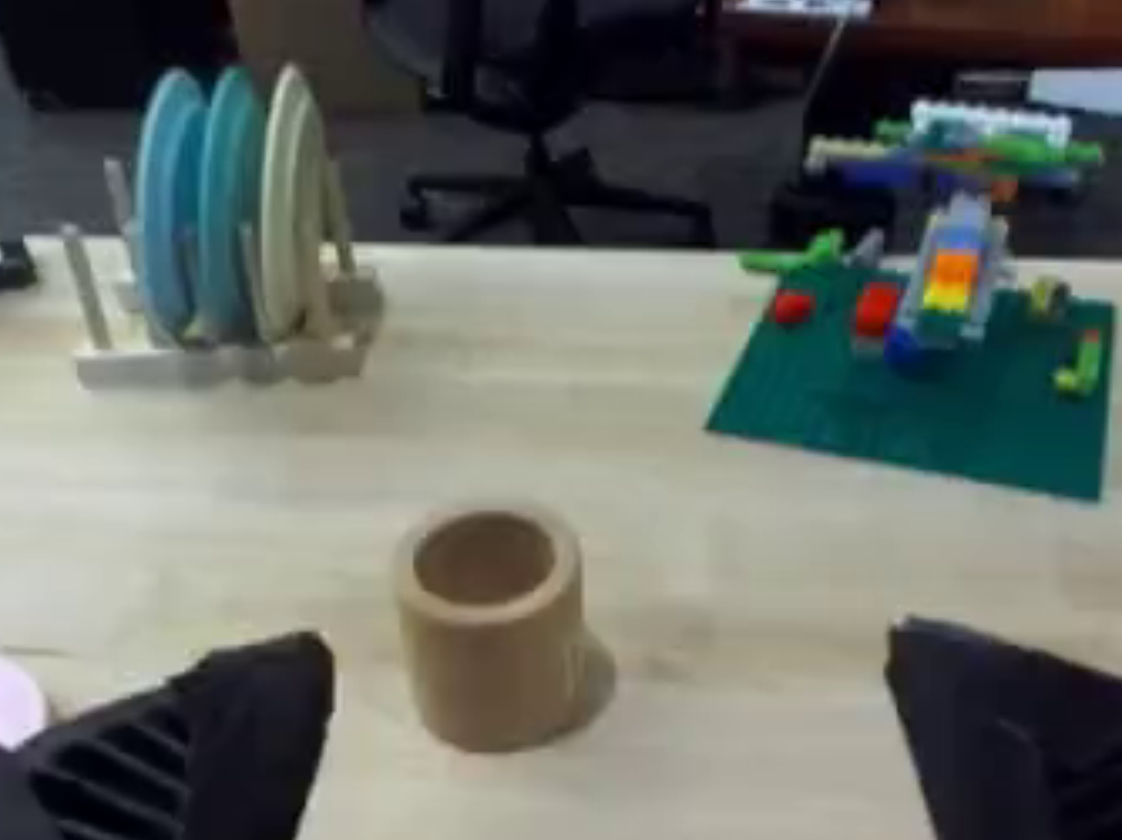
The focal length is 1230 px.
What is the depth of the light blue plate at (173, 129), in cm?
50.2
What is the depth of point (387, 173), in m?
2.873
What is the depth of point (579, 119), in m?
3.034
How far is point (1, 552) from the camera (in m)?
0.471
